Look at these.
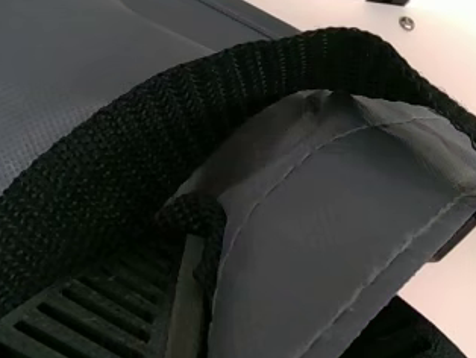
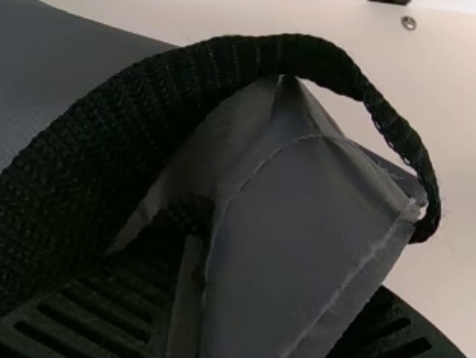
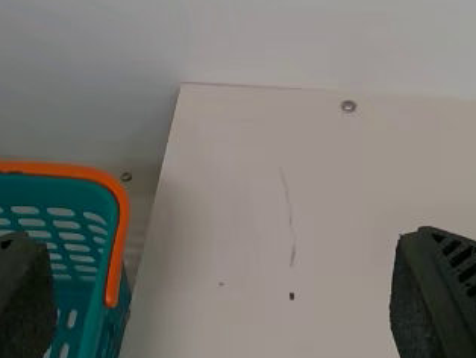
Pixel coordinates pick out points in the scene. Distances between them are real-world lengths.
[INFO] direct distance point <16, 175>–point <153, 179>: 22.3 cm
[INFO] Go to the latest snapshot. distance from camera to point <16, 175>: 58.0 cm
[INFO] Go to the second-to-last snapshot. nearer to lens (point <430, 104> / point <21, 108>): point <21, 108>
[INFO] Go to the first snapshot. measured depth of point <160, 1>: 39.3 cm
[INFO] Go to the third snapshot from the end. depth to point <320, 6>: 46.3 cm
